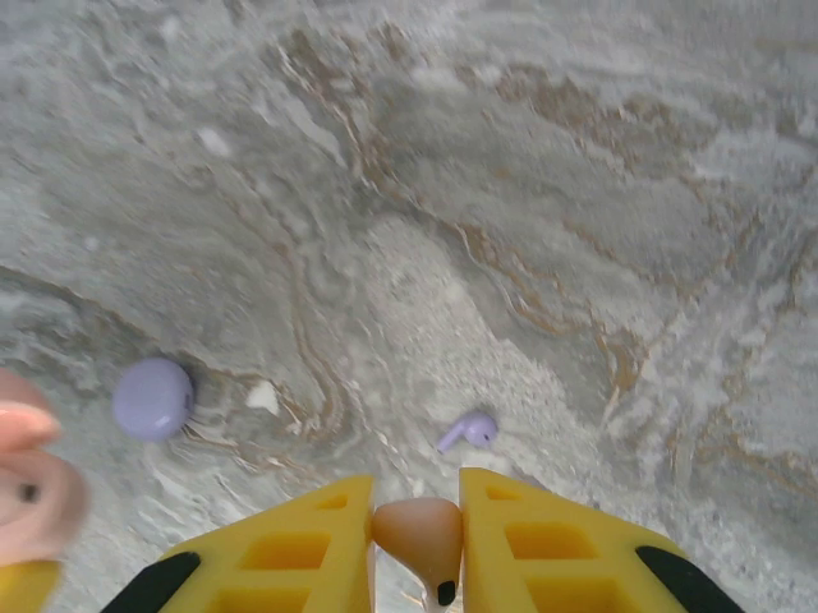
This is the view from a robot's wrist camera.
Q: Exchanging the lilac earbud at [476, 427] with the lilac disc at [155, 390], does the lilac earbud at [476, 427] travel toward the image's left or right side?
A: left
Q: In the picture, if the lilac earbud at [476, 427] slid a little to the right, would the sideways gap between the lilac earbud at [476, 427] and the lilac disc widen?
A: yes
